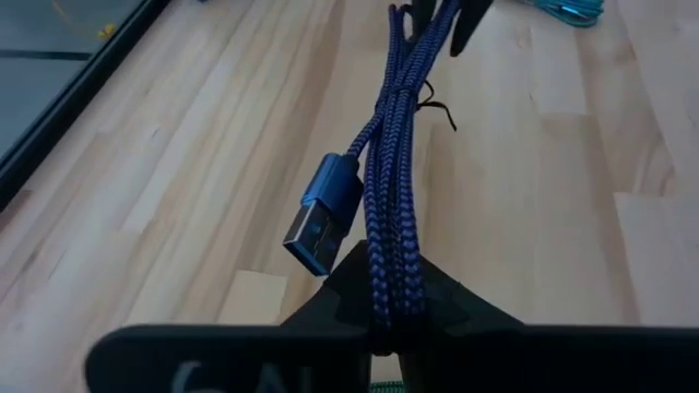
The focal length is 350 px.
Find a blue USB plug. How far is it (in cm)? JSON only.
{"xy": [322, 213], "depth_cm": 10.1}
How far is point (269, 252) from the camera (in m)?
0.27
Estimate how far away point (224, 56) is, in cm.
41.9
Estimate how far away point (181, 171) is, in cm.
32.9
